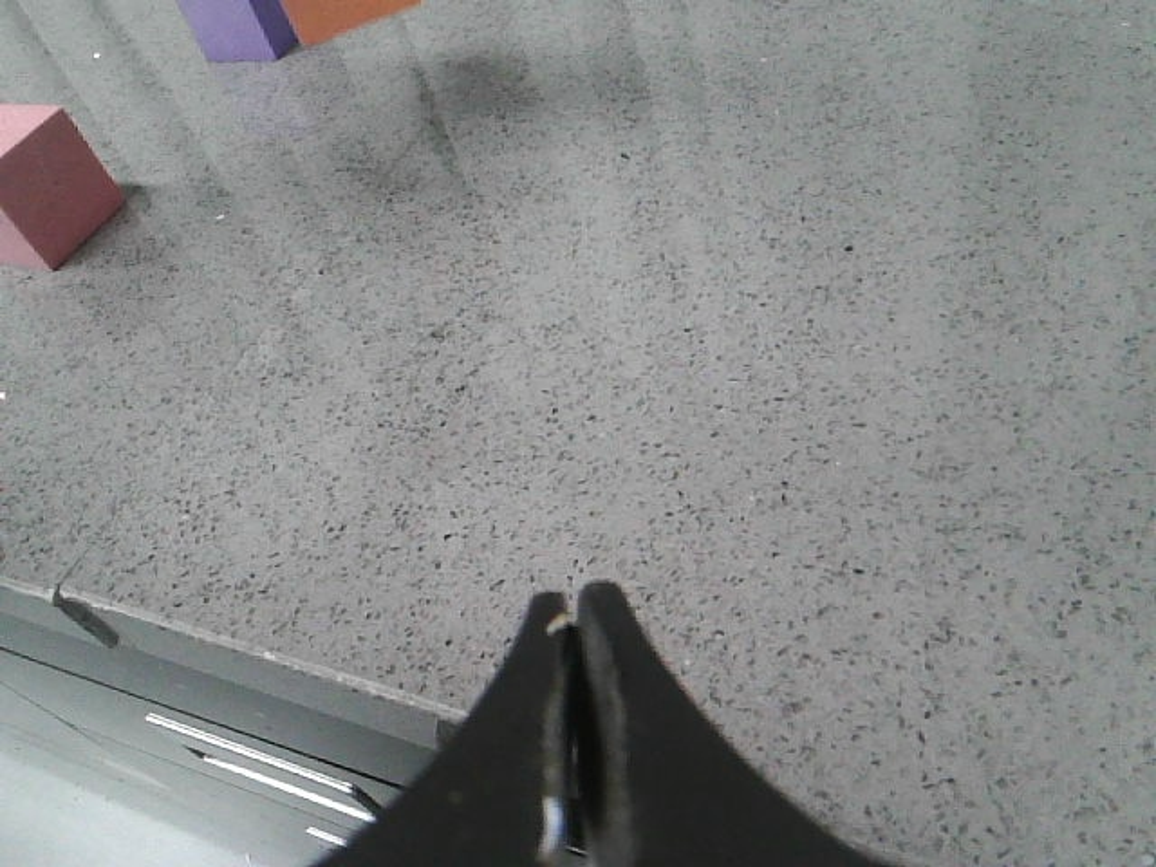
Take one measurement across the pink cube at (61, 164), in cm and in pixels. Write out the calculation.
Physical size: about 7.6 cm
Edges: (61, 111), (61, 262)
Apparent size = 262 - 111 = 151 px
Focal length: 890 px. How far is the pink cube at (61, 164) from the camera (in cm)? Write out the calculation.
Depth = focal length * physical size / apparent size = 890 * 7.6 / 151 = 44.8 cm
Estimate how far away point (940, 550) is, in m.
0.259
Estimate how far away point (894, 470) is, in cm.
28.0
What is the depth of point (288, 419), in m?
0.355
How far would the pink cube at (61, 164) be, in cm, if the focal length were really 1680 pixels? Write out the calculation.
Depth = focal length * physical size / apparent size = 1680 * 7.6 / 151 = 84.6 cm
